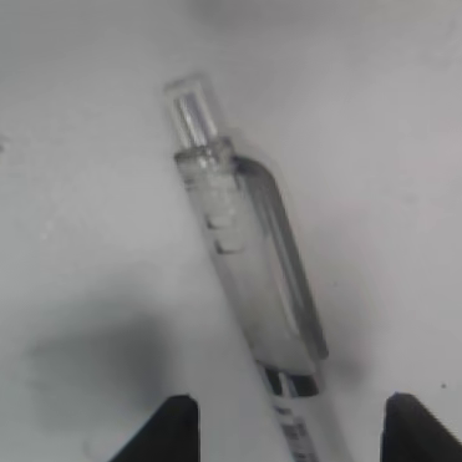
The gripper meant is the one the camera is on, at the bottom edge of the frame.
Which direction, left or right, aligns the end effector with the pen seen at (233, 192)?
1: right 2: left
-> 2
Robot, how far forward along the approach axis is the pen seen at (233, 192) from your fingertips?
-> 0.7 centimeters
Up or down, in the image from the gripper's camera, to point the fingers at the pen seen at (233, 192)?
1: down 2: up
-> 2
